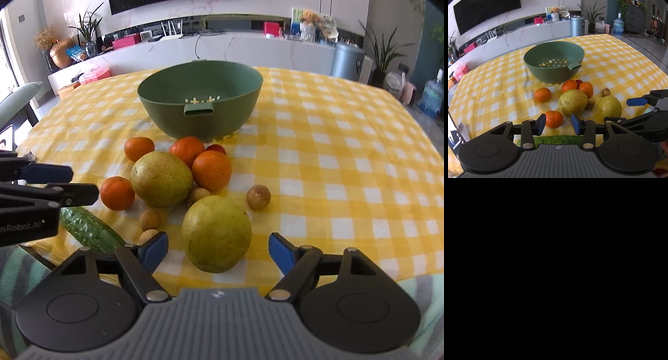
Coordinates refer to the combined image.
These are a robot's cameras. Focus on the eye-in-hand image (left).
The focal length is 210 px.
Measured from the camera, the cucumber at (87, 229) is 18.2 centimetres away.
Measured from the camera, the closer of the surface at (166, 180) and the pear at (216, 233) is the pear at (216, 233).
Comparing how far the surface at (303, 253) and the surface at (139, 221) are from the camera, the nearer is the surface at (303, 253).
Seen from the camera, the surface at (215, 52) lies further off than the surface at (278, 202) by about 122.1 centimetres.
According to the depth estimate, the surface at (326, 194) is 23.9 centimetres from the camera.
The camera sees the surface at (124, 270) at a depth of 6.9 centimetres.
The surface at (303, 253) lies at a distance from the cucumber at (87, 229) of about 20.0 centimetres.
